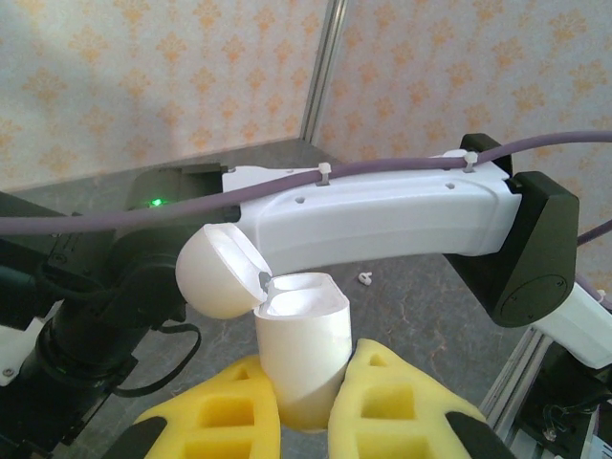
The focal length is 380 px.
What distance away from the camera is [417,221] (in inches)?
8.90

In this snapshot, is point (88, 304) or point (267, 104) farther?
point (267, 104)

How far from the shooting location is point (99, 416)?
14.27 inches

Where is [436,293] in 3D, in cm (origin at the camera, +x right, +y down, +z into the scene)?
(22.5, 10.4, 62.5)

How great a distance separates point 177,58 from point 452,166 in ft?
2.089

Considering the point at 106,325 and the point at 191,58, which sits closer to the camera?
the point at 106,325

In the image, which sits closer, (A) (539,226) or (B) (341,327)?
(B) (341,327)

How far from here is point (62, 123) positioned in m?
0.621

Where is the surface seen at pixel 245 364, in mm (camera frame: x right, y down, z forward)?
(-12, 30, 83)

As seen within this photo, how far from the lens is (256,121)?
0.933 metres

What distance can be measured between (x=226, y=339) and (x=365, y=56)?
0.749 metres

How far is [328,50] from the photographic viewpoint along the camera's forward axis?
0.940m

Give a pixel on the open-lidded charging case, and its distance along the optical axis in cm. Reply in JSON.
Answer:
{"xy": [301, 330], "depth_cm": 7.3}

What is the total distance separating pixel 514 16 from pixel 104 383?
2.741 feet

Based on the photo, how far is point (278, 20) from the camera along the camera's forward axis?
821 millimetres

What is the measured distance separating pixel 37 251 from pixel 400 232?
0.201m

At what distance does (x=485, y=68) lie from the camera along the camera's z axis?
735 mm

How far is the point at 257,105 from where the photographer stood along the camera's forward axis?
2.976 ft
